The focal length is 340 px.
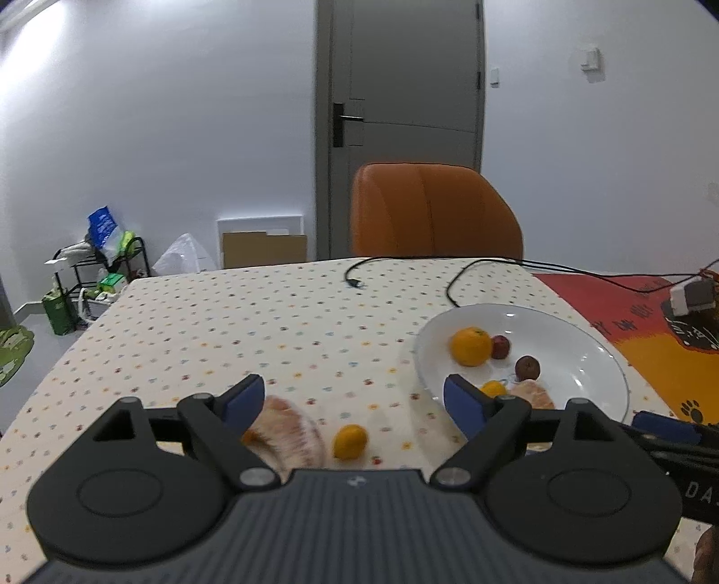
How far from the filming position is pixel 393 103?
4.834 feet

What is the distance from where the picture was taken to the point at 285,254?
170.7cm

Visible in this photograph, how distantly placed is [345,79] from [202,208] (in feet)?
3.249

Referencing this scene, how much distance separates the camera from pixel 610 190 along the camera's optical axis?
797 mm

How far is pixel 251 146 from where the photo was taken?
1.493 m

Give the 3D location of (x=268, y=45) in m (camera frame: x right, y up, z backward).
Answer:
(-0.438, 1.266, -1.257)

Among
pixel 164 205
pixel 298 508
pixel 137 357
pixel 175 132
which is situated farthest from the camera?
pixel 164 205

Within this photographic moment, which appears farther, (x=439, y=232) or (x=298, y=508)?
(x=439, y=232)

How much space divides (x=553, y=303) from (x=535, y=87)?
1.185 meters

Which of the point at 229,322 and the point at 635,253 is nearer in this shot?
the point at 229,322

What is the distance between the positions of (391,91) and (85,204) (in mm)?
1850

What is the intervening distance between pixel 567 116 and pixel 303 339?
4.061ft

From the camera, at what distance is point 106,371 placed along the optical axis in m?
0.286

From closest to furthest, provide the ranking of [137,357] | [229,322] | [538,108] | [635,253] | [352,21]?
[137,357]
[229,322]
[635,253]
[538,108]
[352,21]

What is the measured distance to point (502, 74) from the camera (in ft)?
4.112

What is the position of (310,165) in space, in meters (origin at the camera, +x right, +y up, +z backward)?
(-0.233, 0.678, -1.581)

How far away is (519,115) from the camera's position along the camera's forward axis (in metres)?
1.214

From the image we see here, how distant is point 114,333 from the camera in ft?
1.155

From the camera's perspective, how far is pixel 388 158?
5.264ft

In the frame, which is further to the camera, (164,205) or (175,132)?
(164,205)

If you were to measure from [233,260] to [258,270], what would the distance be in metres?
1.264

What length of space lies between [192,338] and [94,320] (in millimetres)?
1525

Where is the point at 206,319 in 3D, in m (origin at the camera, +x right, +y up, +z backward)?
(-0.189, -0.024, -0.392)
